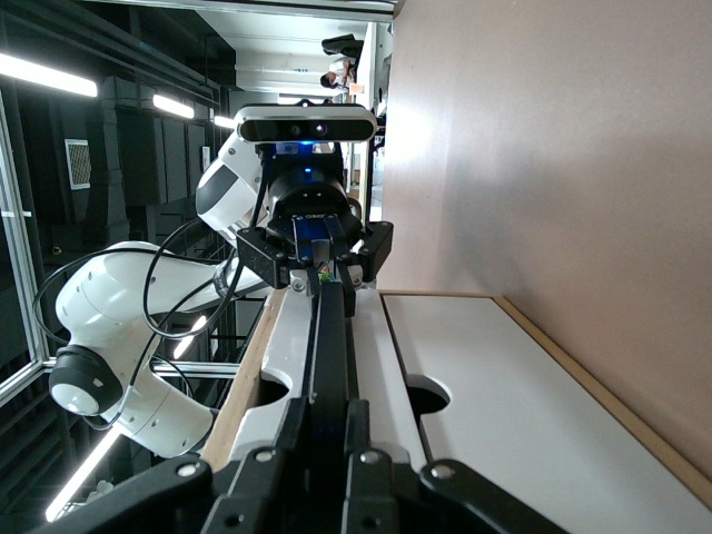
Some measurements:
Give the depth of the spot at [386, 238] relative to the camera. [millimeters] Roughly is fine. Format: JSON -> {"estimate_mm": 323}
Give the depth of the spot at [694, 55] relative to the camera. [millimeters] Roughly is fine. Format: JSON -> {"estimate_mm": 187}
Give the depth of the white panel at [501, 389] relative to the camera. [millimeters] Roughly is fine. Format: JSON -> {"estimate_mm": 224}
Give the depth of the bar at [328, 346] relative to the camera. [millimeters] Roughly is fine. Format: JSON -> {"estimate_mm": 187}
